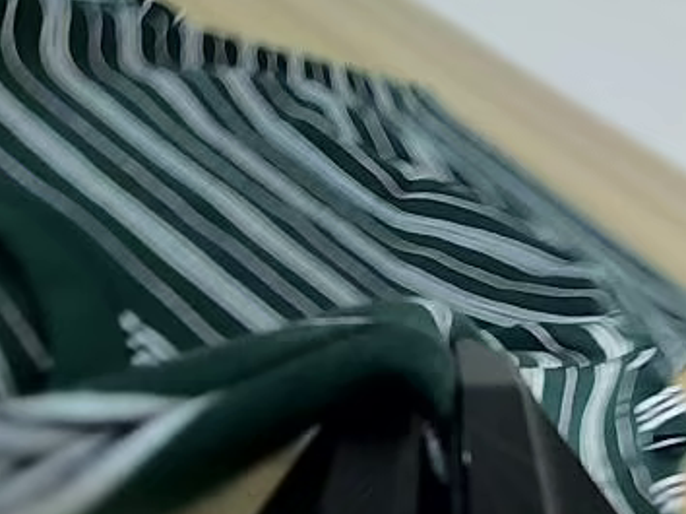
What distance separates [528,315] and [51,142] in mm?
215

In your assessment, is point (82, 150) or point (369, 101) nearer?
point (82, 150)

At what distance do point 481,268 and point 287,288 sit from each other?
4.05 inches

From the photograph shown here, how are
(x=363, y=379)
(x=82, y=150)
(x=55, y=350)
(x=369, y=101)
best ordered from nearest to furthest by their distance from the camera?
(x=363, y=379)
(x=55, y=350)
(x=82, y=150)
(x=369, y=101)

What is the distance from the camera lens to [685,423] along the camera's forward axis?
0.239 m

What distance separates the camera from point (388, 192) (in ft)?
1.027

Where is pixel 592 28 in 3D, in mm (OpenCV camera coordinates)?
(218, -198, 525)

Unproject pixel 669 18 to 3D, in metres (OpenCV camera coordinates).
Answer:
(0.269, -0.195, 0.490)

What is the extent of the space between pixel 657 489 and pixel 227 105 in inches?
10.47

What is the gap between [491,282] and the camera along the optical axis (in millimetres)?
277

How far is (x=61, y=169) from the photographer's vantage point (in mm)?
246

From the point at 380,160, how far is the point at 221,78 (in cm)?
9.6

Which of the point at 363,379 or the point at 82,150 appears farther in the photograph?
the point at 82,150

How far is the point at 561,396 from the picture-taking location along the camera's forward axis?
22.2 centimetres

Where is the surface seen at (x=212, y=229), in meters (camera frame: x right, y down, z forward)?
(-0.053, -0.011, 0.247)

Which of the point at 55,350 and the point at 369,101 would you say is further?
the point at 369,101

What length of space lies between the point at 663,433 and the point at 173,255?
208 mm

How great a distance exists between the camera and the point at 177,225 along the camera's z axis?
0.798ft

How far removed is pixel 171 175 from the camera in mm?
266

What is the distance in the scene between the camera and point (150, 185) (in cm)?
25.7

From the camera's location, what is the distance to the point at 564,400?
0.221m

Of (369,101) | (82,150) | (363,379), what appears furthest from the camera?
(369,101)

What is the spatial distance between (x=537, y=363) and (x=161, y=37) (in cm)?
25.1
